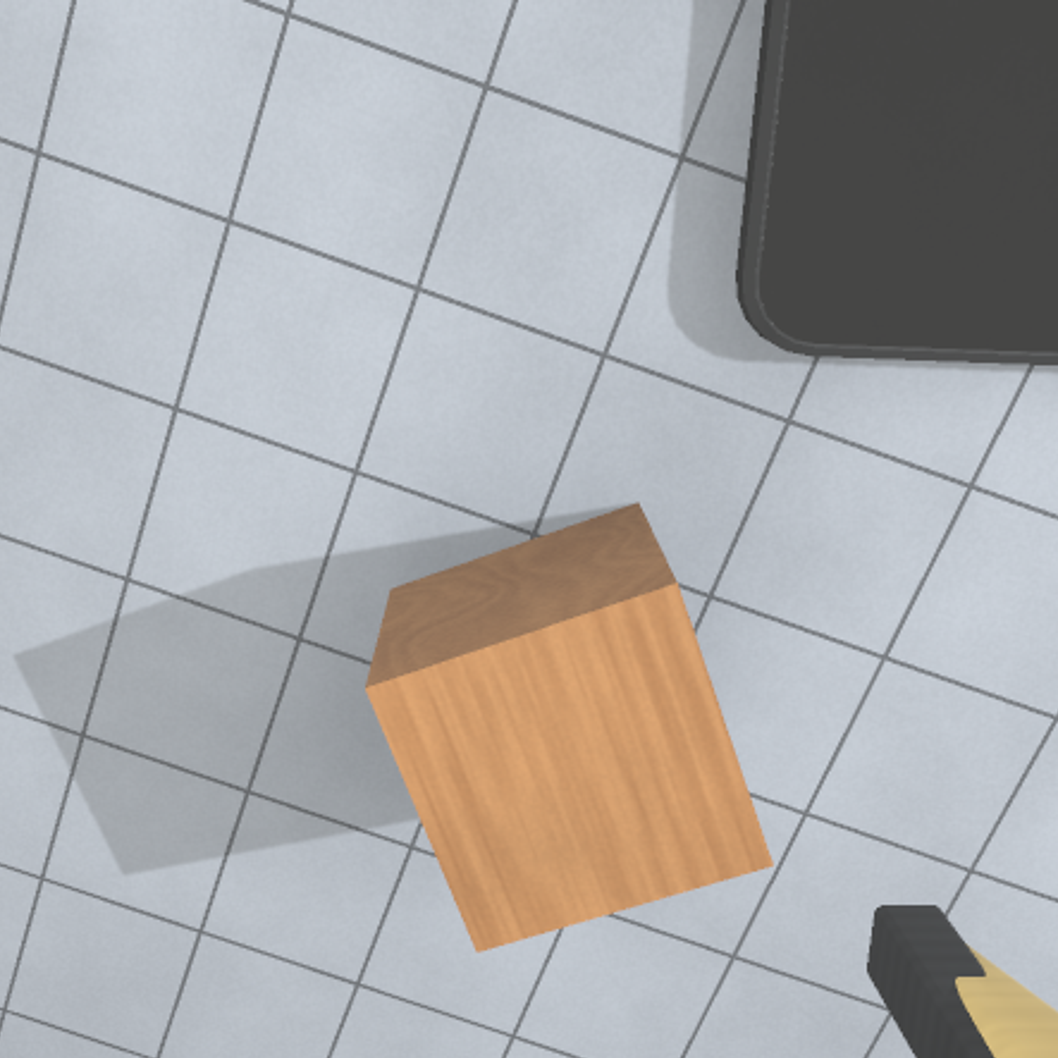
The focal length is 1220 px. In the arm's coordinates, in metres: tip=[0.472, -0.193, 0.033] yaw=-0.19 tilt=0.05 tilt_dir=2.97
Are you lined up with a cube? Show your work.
Cube: at (562, 732)
Where the gripper would land: (437, 728)
Error right in the image ~ 0.016 m
Error up in the image ~ 0.000 m
Image right, in the arm's axes = (cos(yaw), sin(yaw)) = (cos(-0.19), sin(-0.19)) = (0.982, -0.189)
Image up, in the arm's axes = (-sin(yaw), cos(yaw)) = (0.189, 0.982)
Move = error right * image right + error up * image up = 0.016 * (0.982, -0.189) + 0.000 * (0.189, 0.982) = (0.016, -0.003) m
New position = tip + move = (0.472, -0.193) + (0.016, -0.003) = (0.488, -0.196) m
Distance to move = sqrt(0.016**2 + (-0.003)**2) = 0.016 m
Lined up (within 0.02 m)? 0.016 < 0.02, so yes
